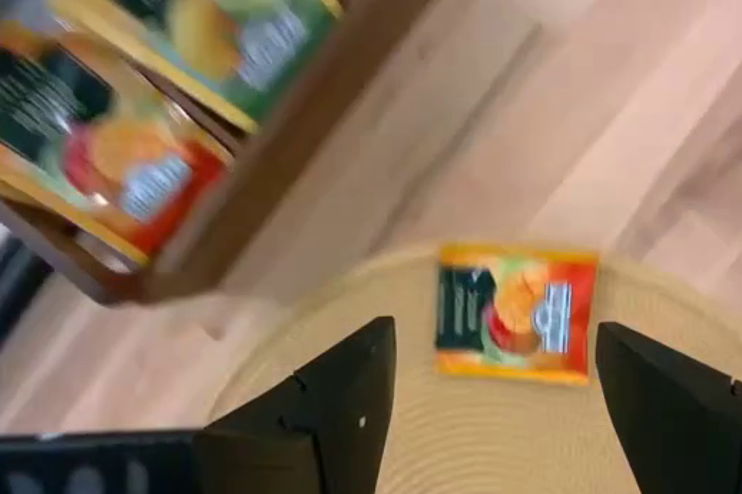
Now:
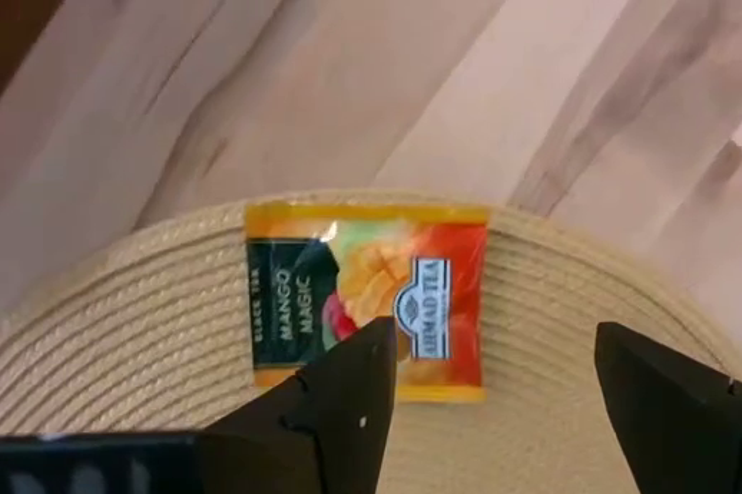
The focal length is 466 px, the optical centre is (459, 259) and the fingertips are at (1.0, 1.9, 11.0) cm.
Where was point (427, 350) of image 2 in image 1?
[552, 346]
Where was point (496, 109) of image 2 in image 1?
[606, 187]
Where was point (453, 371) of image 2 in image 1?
[568, 362]
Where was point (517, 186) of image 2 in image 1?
[619, 238]
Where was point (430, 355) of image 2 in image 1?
[553, 350]
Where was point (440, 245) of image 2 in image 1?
[564, 275]
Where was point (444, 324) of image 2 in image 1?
[565, 329]
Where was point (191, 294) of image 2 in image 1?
[401, 300]
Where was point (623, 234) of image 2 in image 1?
[695, 275]
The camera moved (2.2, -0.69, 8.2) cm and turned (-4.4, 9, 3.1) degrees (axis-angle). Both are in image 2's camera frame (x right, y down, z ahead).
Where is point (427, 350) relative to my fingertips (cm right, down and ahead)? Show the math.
Same point in image 1: (552, 346)
Lens distortion: small
Corrected for the turn = (552, 346) rotated by (4.4, -9, -3.1) degrees = (480, 305)
Disparity in x = 480 − 427 = 53 px
Pixels from centre = 480 − 459 = 21 px
Depth = (focal length × move right − pixels from centre × move ahead) ÷ disparity = (466 × 2.2 − 21 × 8.2) ÷ 53 = (1025.2 − 172.2) ÷ 53 = 853 ÷ 53 = 16.1 cm
Right of the camera = (x − centre x) × depth ÷ focal length = (427 − 459) × 16.1 ÷ 466 = -1.1 cm
Down from the camera = (y − centre y) × depth ÷ focal length = (350 − 259) × 16.1 ÷ 466 = 3.1 cm
From the fingertips = (right, down, depth) − fingertips = (-1.1, 3.1, 16.1) − (1.0, 1.9, 11.0) = (-2.1, 1.2, 5.1) cm
Would closing now pinch that exact spot? no
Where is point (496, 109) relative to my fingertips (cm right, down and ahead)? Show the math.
Same point in image 1: (606, 187)
Lens distortion: small
Corrected for the turn = (606, 187) rotated by (4.4, -9, -3.1) degrees = (525, 147)
Disparity in y = 147 − 109 = 38 px
Pixels from centre = 147 − 259 = -112 px
Depth = (focal length × move down − pixels from centre × move ahead) ÷ disparity = (466 × (-0.69) − (-112) × 8.2) ÷ 38 = (-321.54 − (-918.4)) ÷ 38 = 596.86 ÷ 38 = 15.7 cm
Right of the camera = (x − centre x) × depth ÷ focal length = (496 − 459) × 15.7 ÷ 466 = 1.2 cm
Down from the camera = (y − centre y) × depth ÷ focal length = (109 − 259) × 15.7 ÷ 466 = -5.1 cm
From the fingertips = (right, down, depth) − fingertips = (1.2, -5.1, 15.7) − (1.0, 1.9, 11.0) = (0.2, -7.0, 4.7) cm
Would closing now pinch that exact spot? no
